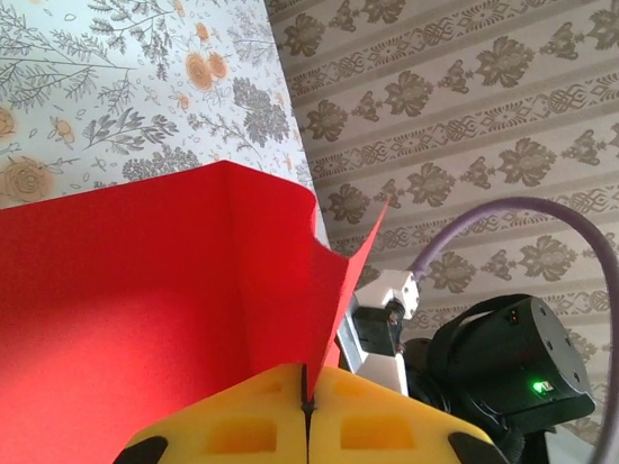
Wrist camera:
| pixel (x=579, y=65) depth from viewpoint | 566 millimetres. |
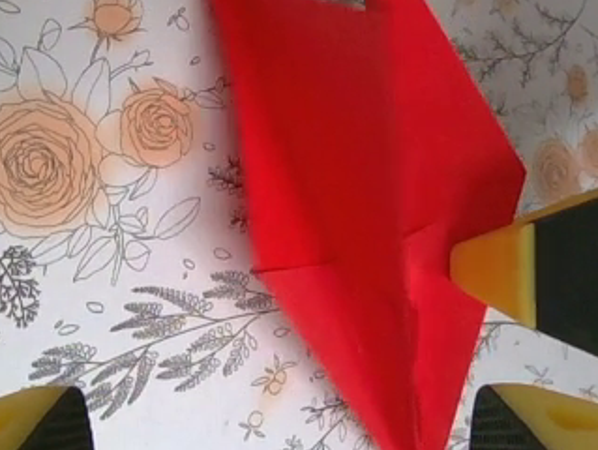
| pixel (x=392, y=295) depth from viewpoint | 257 millimetres. |
